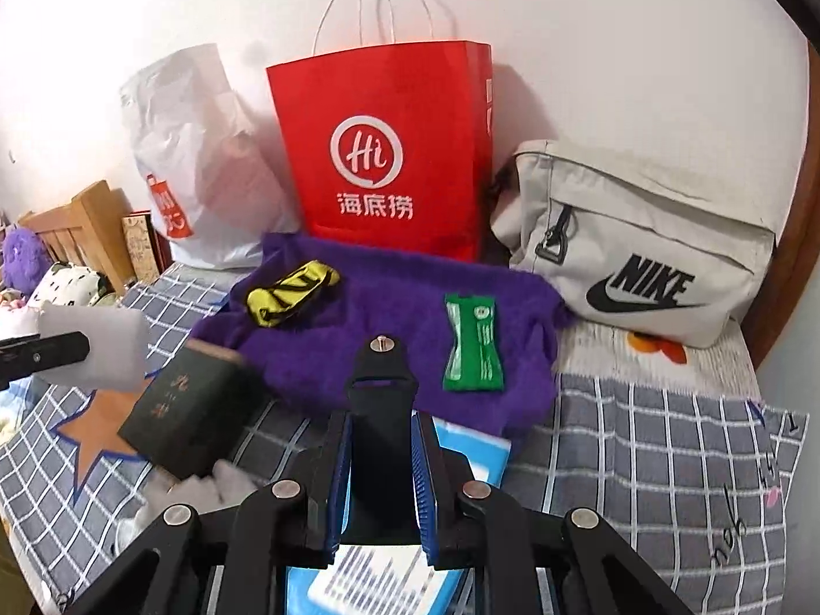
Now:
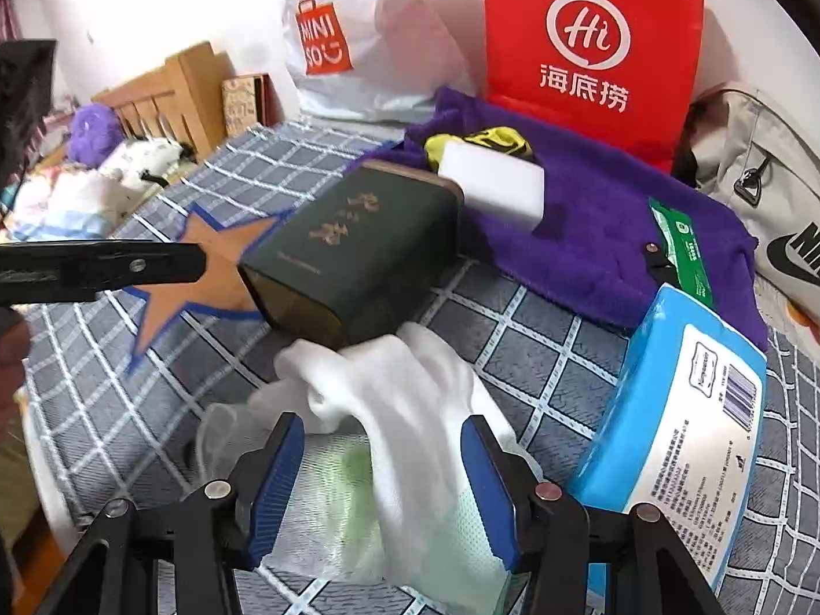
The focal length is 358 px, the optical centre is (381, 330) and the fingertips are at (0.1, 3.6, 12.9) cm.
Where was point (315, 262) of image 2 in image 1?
[151, 431]
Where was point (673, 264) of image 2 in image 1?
[457, 358]
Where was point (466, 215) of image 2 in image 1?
[256, 372]
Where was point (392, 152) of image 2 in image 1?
[218, 316]
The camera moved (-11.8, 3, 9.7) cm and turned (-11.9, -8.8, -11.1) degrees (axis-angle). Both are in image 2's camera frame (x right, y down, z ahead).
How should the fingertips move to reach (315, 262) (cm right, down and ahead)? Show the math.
Same point in image 1: (151, 431)
Lens distortion: too large to triangulate
Depth ≈ 17.0 cm
Right of the camera = (x - centre x) * depth / focal length = (315 - 381) * 17.0 / 358 = -3.1 cm
Down from the camera = (y - centre y) * depth / focal length = (262 - 330) * 17.0 / 358 = -3.2 cm
Offset = (right, down, depth) - fingertips = (-3.1, -3.2, 17.0) - (0.1, 3.6, 12.9) = (-3.2, -6.8, 4.1) cm
Would the fingertips close on that exact spot? no
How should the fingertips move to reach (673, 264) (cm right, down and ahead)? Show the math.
Same point in image 1: (457, 358)
Lens distortion: too large to triangulate
Depth ≈ 21.5 cm
Right of the camera ≈ 23.8 cm
Down from the camera ≈ -5.3 cm
Offset = (right, down, depth) - fingertips = (23.8, -5.3, 21.5) - (0.1, 3.6, 12.9) = (23.7, -8.9, 8.6) cm
Would the fingertips close on that exact spot? no
